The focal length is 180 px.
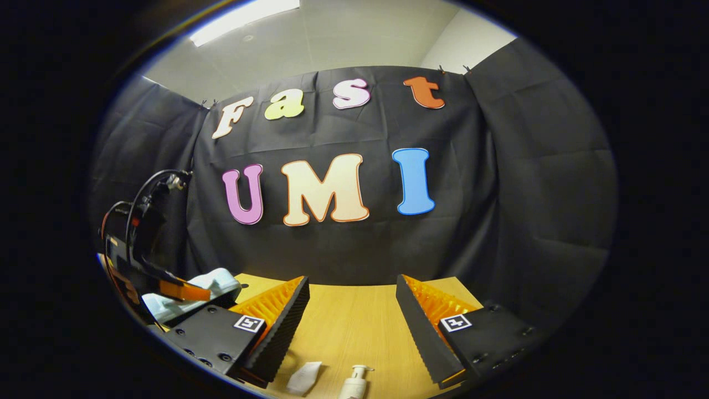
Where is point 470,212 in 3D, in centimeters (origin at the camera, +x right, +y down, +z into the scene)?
(54.0, 4.0, 69.9)

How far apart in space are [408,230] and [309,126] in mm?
750

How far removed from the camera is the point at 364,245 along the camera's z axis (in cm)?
76.0

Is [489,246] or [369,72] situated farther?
[369,72]

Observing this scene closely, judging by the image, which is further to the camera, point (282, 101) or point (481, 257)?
point (282, 101)

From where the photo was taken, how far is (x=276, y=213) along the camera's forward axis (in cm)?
79.3

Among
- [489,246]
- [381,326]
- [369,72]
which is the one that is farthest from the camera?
[369,72]

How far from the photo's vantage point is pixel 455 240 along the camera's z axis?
71.9 cm

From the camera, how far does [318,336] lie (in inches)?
15.74

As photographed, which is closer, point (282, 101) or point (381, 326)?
point (381, 326)

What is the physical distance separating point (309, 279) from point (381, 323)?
462 millimetres

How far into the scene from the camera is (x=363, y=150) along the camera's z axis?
2.532 feet

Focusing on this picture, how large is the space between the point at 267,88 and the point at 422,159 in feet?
3.806

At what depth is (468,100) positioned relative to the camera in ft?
2.299

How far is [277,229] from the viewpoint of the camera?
2.606 feet

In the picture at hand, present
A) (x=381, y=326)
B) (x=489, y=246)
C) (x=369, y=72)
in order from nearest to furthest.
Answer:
(x=381, y=326) → (x=489, y=246) → (x=369, y=72)

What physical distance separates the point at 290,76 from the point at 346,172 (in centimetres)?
98.1

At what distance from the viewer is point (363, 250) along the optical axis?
763 mm

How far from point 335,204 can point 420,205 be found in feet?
1.217

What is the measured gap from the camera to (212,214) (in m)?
0.834

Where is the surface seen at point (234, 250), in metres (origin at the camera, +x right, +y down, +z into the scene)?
(-0.694, 0.297, 0.828)

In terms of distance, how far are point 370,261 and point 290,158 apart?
0.667 meters

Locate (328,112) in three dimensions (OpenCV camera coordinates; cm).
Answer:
(-13.4, -55.7, 82.2)
